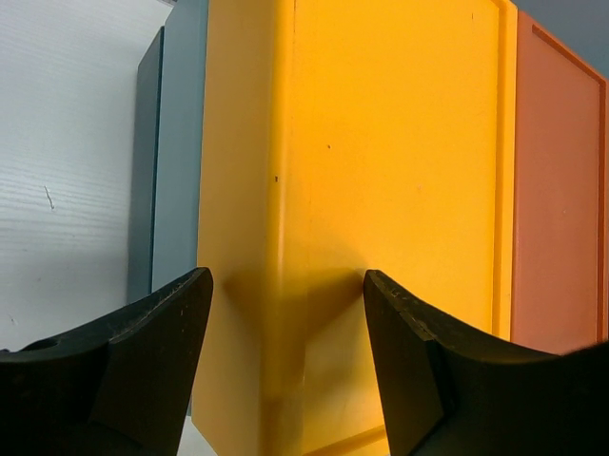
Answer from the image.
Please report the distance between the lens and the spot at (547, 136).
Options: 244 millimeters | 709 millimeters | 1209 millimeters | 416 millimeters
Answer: 244 millimeters
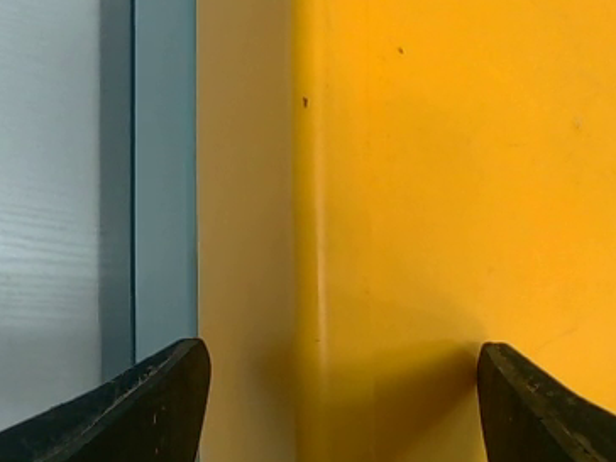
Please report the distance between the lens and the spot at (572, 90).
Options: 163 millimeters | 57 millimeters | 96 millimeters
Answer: 163 millimeters
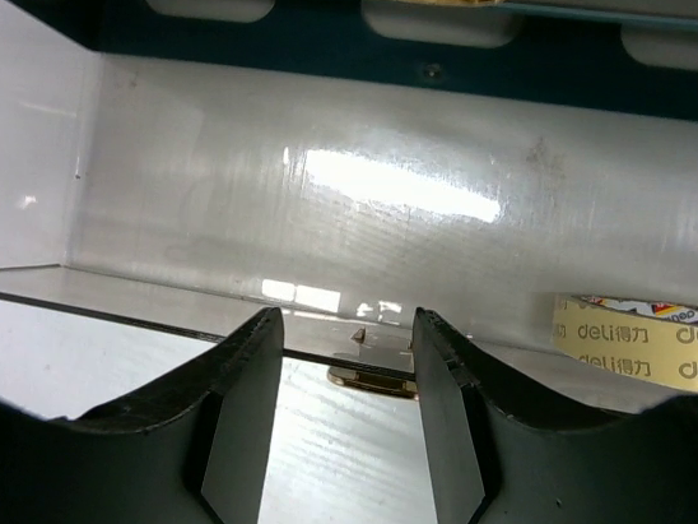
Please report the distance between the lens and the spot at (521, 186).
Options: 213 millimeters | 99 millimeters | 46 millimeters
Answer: 213 millimeters
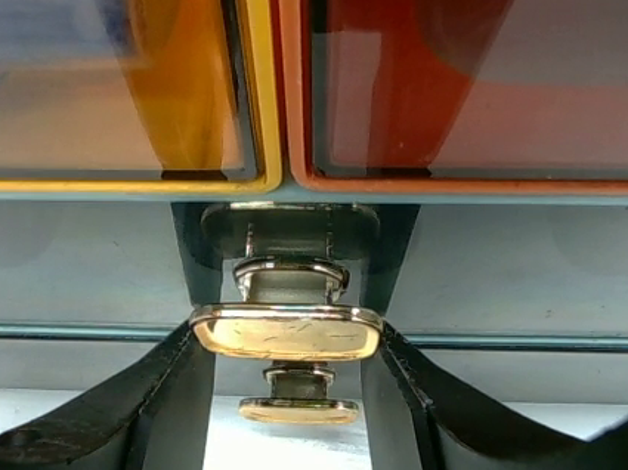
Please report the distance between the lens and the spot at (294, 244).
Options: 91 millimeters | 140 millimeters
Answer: 140 millimeters
